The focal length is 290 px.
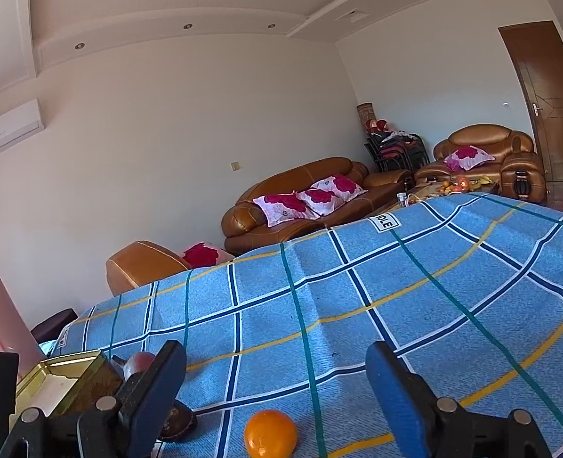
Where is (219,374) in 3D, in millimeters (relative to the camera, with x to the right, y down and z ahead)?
(-64, 149, 266)

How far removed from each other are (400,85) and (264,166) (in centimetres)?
243.5

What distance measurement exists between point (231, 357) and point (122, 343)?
0.706 ft

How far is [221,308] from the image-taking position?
37.2 cm

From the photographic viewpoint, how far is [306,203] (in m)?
2.634

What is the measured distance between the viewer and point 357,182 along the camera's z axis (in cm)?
333.4

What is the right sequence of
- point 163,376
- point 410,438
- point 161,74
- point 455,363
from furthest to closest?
1. point 161,74
2. point 455,363
3. point 163,376
4. point 410,438

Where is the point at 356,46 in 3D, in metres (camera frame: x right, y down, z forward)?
(1.181, -2.945, 3.852)

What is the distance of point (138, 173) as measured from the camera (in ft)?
7.898

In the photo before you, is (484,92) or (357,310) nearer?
(357,310)

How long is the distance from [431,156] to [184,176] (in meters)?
3.241

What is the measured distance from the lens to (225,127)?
2948 mm

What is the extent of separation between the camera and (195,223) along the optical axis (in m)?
2.715

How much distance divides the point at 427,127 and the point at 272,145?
88.08 inches

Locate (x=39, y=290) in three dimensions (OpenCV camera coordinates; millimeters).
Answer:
(-2086, 449, 1798)

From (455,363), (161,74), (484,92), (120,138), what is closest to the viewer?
(455,363)

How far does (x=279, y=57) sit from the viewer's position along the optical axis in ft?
11.231

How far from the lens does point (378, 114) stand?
409.6cm

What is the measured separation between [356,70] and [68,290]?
476.1 cm

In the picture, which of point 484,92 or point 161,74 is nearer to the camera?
point 161,74

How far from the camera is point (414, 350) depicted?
0.687ft

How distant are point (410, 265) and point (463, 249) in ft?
0.230

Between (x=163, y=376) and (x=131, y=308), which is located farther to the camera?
(x=131, y=308)
